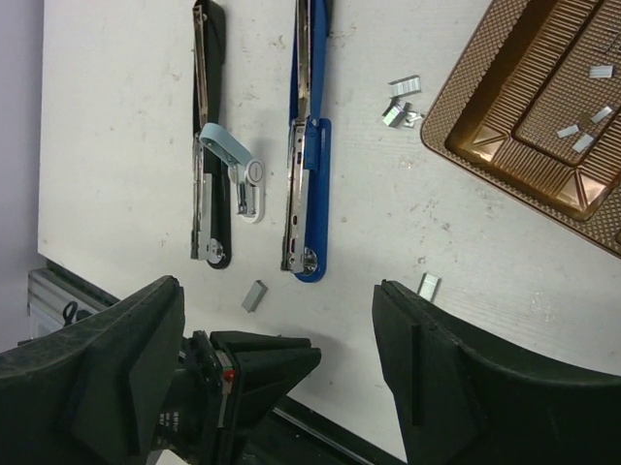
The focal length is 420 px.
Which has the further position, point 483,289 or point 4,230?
point 4,230

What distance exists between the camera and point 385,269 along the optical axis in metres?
0.366

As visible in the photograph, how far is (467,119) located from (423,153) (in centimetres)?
5.8

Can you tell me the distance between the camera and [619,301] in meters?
0.278

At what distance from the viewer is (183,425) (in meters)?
0.295

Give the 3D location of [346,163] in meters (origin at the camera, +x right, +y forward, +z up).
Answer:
(0.032, 0.380, 0.062)

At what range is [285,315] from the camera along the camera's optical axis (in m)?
0.431

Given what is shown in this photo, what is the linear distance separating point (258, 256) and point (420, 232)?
177 mm

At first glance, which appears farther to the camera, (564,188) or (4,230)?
(4,230)

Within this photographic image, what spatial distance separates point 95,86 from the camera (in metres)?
0.603

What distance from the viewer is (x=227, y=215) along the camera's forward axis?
46.2 cm

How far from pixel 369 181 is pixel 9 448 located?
1.100 ft

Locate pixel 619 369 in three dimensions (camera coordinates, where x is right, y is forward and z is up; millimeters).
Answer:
(199, 280, -88)

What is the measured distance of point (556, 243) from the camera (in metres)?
0.295

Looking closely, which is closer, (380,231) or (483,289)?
(483,289)

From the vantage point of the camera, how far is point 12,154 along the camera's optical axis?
0.699m

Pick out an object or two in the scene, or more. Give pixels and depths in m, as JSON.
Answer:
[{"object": "table", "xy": [484, 257], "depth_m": 0.321}, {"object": "black stapler", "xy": [220, 211], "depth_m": 0.462}, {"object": "blue stapler", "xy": [306, 145], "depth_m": 0.372}, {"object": "tray", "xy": [499, 145], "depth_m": 0.302}]

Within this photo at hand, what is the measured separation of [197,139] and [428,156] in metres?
0.243
